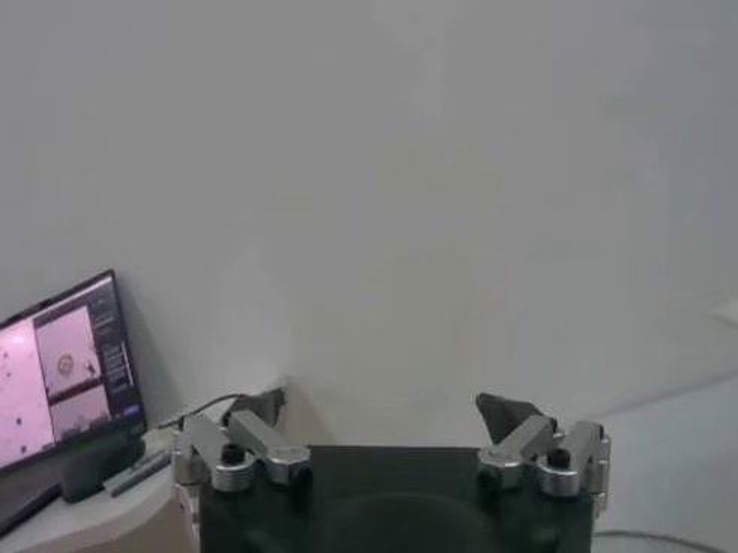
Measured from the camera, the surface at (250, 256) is 0.67 metres away.
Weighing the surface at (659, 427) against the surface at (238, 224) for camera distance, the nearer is the surface at (659, 427).
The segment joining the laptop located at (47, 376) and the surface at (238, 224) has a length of 0.37 metres.
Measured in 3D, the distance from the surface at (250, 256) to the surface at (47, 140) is 0.35 metres.
